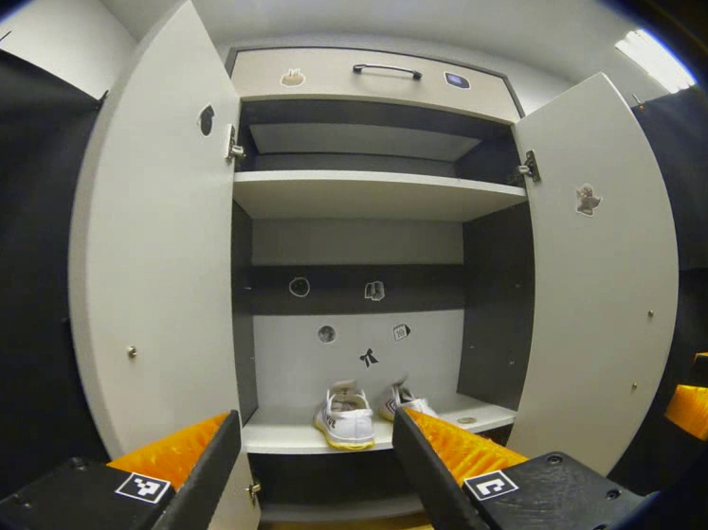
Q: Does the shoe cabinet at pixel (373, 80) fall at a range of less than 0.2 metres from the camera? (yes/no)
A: no
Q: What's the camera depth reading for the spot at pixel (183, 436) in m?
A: 0.096 metres
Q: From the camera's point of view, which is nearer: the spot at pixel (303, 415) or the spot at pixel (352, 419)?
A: the spot at pixel (352, 419)
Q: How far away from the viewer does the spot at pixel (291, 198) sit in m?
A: 0.467 metres
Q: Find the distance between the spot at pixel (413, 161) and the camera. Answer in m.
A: 0.637 metres
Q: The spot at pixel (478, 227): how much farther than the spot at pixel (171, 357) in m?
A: 0.417 metres
